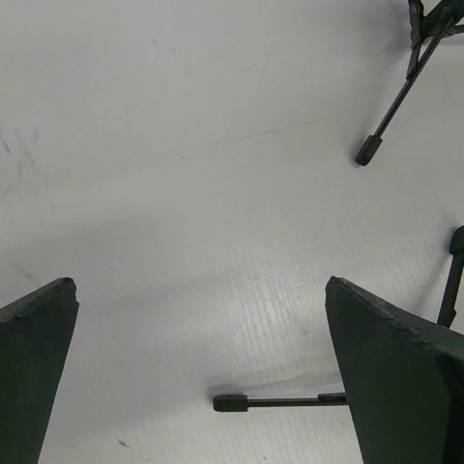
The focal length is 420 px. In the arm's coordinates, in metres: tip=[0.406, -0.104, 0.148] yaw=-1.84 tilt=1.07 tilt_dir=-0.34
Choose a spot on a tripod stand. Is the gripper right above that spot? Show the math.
Tripod stand: at (433, 26)
Going straight down, the gripper lands at: (183, 301)
Gap right in the image ≈ 0.169 m
Gap up in the image ≈ 0.186 m
Image right, in the arm's axes = (cos(yaw), sin(yaw)) = (cos(-1.84), sin(-1.84)) = (-0.266, -0.964)
Image up, in the arm's axes = (-sin(yaw), cos(yaw)) = (0.964, -0.266)
Move = gap right × image right + gap up × image up = 0.169 × (-0.266, -0.964) + 0.186 × (0.964, -0.266) = (0.134, -0.212) m
New position = tip + move = (0.406, -0.104) + (0.134, -0.212) = (0.540, -0.316) m
Length of the move = √(0.134² + (-0.212)²) = 0.251 m
Lined up (within 0.02 m)? 0.251 ≥ 0.02, so no
